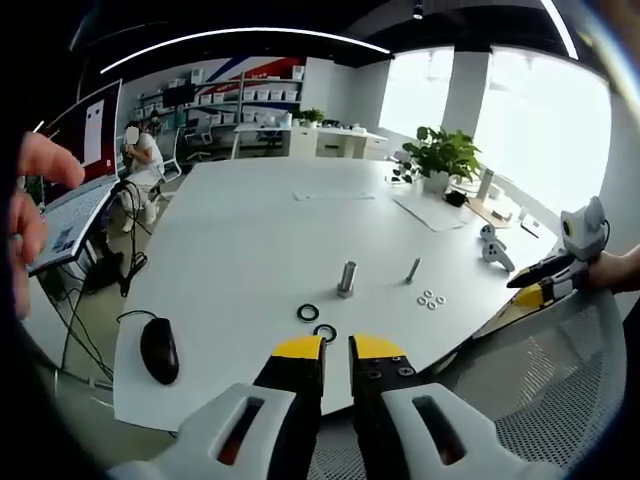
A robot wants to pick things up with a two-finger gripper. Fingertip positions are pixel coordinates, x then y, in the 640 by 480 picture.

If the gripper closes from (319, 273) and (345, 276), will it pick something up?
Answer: No

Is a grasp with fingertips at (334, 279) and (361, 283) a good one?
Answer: Yes

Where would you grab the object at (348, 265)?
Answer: [[334, 281], [359, 273]]

